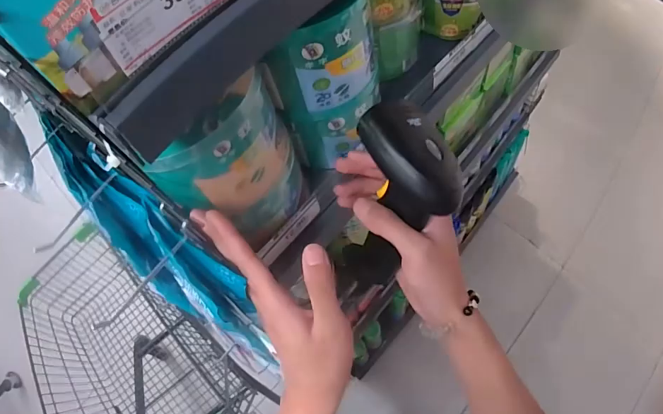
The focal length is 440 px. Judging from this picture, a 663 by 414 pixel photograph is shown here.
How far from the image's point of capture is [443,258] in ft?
1.071

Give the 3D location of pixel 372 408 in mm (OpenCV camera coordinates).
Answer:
(147, 694, 1396)

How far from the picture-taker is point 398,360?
4.510ft

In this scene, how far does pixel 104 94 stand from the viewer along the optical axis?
0.632 feet

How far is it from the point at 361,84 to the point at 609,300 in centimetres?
163.2

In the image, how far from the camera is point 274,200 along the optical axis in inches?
15.93

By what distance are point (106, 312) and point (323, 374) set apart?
1.236 meters

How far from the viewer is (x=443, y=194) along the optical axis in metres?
0.308

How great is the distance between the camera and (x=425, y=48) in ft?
1.925

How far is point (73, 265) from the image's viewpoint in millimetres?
1155

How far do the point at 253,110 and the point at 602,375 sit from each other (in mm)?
1705

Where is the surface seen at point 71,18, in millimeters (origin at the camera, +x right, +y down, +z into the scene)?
(-113, -88, 157)

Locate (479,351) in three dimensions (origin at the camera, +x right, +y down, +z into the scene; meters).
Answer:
(0.126, 0.119, 0.340)

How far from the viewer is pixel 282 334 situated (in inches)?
11.82

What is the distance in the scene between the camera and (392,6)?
450mm
